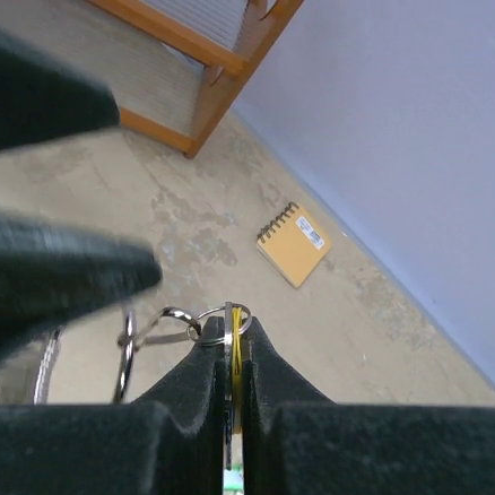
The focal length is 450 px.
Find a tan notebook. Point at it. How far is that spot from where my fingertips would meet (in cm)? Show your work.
Where the fingertips would meet: pixel (233, 324), depth ≈ 15.0 cm
Tan notebook: pixel (293, 242), depth ≈ 59.5 cm
Ahead = object depth − fingertip depth = 59.5 − 15.0 = 44.5 cm
Right of the fingertips ≈ 7.6 cm
Down from the fingertips ≈ -6.2 cm
Total distance = √(ahead² + right² + down²) = √(44.5² + 7.6² + (-6.2)²) = 45.6 cm
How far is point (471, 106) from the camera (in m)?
0.504
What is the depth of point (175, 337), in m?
0.470
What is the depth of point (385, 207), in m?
0.645
